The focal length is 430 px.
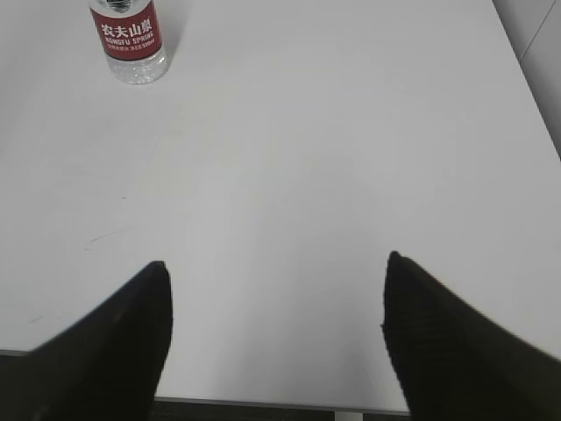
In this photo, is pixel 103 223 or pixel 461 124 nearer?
pixel 103 223

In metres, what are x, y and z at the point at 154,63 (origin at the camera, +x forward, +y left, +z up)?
(0.471, 0.139, 0.143)

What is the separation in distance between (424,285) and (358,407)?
241 mm

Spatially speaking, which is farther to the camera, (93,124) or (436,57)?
(436,57)

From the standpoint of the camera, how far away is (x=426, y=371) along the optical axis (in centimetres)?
9.2

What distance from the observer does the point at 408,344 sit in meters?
0.101

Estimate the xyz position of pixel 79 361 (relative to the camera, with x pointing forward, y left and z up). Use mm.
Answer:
(72, 34, -28)

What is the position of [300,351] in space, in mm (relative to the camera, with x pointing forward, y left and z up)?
(321, -13, -116)

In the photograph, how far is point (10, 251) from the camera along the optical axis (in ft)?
1.174

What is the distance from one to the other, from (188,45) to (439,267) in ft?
1.253

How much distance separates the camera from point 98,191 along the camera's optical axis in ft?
1.298

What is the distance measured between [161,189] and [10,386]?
13.57 inches

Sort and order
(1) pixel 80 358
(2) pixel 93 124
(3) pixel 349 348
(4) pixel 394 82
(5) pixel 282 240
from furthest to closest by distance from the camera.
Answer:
(4) pixel 394 82 > (2) pixel 93 124 > (5) pixel 282 240 > (3) pixel 349 348 > (1) pixel 80 358

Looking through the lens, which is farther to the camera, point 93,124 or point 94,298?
point 93,124

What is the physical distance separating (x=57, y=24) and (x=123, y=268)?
0.360 m

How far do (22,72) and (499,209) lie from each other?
1.710 ft

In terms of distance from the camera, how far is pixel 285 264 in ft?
1.186

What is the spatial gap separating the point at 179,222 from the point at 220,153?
86 mm

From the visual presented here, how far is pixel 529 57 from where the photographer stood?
22.13 inches

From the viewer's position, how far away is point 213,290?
34.5 cm

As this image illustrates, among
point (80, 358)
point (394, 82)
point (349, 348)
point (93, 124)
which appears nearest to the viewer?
point (80, 358)

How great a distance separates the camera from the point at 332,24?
563 mm

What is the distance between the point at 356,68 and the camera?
513 millimetres
